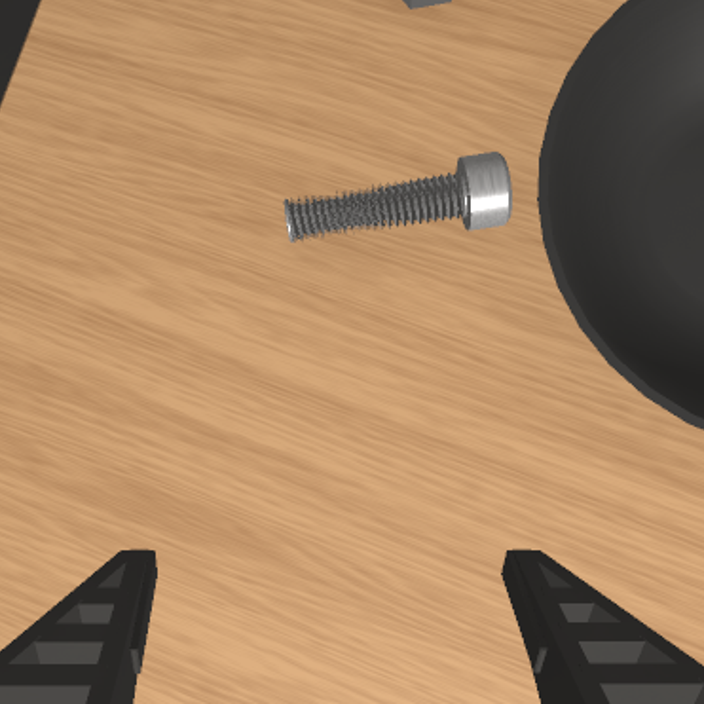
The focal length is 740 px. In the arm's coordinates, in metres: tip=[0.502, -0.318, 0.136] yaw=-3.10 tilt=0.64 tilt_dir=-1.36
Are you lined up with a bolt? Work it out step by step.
Bolt: pixel (420, 200)
Spot straight below the gripper: (348, 481)
Error right in the picture ≈ 0.025 m
Error up in the picture ≈ 0.095 m
Picture right, in the arm's axes = (cos(yaw), sin(yaw)) = (cos(-3.10), sin(-3.10)) = (-0.999, -0.042)
Picture up, in the arm's axes = (-sin(yaw), cos(yaw)) = (0.042, -0.999)
Move = error right × picture right + error up × picture up = 0.025 × (-0.999, -0.042) + 0.095 × (0.042, -0.999) = (-0.021, -0.096) m
Target = tip + move = (0.502, -0.318) + (-0.021, -0.096) = (0.481, -0.414) m
Distance to move = √((-0.021)² + (-0.096)²) = 0.098 m
Lined up (within 0.02 m)? 0.098 ≥ 0.02, so no
